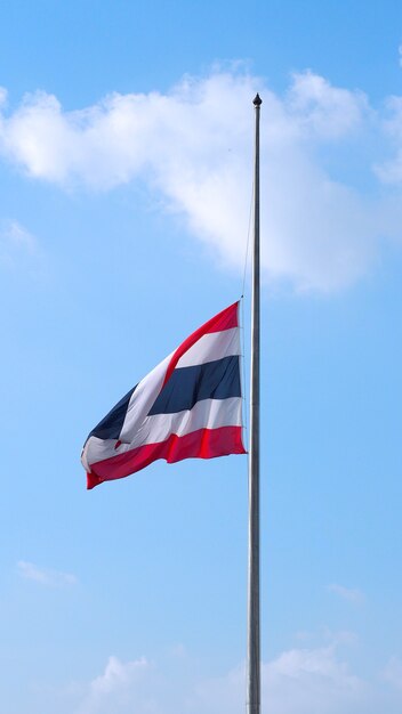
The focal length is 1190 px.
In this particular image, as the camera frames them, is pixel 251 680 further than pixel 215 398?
No

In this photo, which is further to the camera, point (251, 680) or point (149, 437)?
point (149, 437)

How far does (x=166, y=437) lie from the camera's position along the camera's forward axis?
27.8 metres

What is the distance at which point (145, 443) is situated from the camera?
28.1 metres

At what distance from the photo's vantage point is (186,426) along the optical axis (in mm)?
27625

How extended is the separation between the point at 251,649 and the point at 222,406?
5.95 meters

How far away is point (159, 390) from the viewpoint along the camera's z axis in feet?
93.1

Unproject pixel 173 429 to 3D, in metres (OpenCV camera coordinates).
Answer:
(-0.66, 1.70, 27.78)

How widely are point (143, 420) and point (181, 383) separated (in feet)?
4.17

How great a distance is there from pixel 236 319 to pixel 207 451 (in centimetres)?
333

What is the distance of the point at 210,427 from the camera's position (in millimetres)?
27297

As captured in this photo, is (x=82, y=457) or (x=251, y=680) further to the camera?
(x=82, y=457)

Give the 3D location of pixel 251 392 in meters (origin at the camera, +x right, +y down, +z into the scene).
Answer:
(1.12, 0.80, 26.22)

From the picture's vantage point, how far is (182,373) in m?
28.4

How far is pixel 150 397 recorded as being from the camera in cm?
2845

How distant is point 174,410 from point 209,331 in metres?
2.08

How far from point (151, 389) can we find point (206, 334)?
6.15ft

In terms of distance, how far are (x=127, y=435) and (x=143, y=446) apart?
20.4 inches

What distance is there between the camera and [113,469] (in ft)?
93.0

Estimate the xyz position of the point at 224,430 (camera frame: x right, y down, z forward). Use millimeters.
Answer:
(533, 1678, 27031)

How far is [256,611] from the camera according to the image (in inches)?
953
